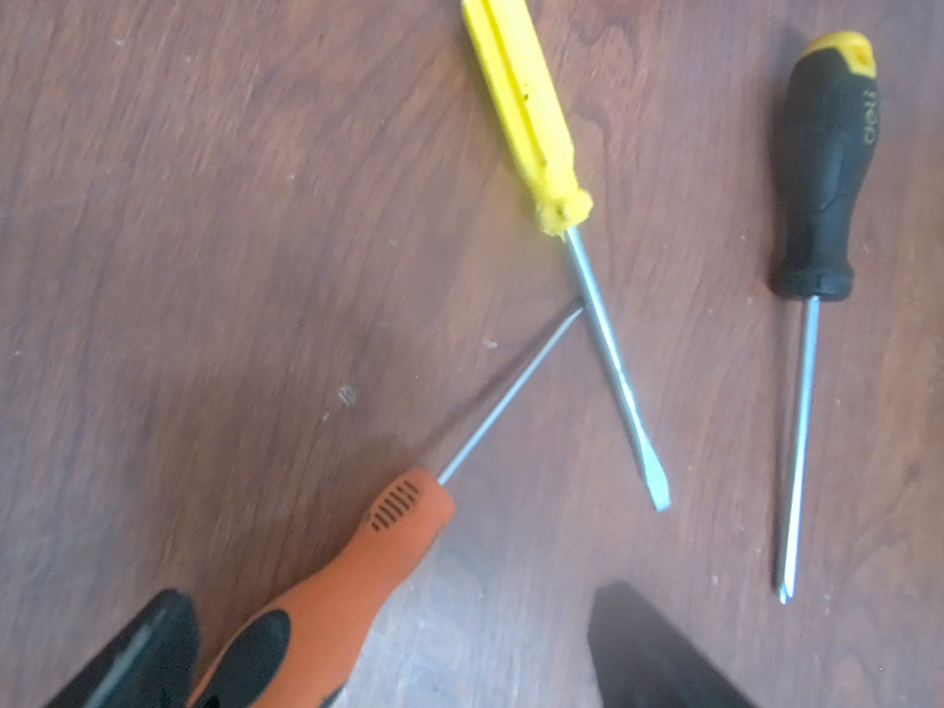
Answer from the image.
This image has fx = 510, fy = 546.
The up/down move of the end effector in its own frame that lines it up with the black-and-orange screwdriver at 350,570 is 0.8 inches down.
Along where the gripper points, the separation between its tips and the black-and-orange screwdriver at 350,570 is 0.8 inches.
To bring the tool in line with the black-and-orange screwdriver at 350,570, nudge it left.
